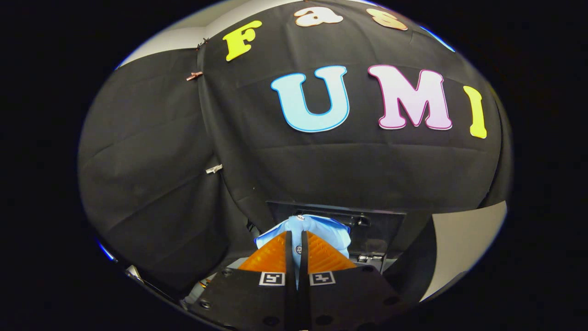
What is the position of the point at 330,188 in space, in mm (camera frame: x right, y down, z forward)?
(155, 89, 695)

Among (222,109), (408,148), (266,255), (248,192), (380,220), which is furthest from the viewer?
(248,192)

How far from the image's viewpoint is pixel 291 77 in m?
0.508

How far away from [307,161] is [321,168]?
7.6 centimetres

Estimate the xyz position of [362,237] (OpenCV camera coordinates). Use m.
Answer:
(0.167, 0.195, 0.330)

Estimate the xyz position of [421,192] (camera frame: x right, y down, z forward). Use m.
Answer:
(0.576, 0.111, 0.523)

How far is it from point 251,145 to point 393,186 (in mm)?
722

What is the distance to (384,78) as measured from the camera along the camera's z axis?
38.2cm

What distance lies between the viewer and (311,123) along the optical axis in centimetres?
58.6

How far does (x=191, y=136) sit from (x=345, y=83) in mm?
786

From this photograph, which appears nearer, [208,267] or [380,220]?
[380,220]

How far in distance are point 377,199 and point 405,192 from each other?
0.143m

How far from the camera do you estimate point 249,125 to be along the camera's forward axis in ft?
2.253

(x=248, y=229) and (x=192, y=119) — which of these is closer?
(x=192, y=119)

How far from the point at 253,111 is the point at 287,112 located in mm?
177

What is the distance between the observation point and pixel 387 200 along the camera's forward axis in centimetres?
61.1

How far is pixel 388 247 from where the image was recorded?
1.019 ft

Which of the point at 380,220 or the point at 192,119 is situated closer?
the point at 380,220

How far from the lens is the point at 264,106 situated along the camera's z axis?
0.615m

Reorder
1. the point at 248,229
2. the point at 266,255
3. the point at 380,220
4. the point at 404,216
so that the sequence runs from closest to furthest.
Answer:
1. the point at 266,255
2. the point at 404,216
3. the point at 380,220
4. the point at 248,229

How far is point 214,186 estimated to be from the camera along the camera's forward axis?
0.795m

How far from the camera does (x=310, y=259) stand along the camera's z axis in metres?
0.089

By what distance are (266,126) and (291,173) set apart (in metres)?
0.282
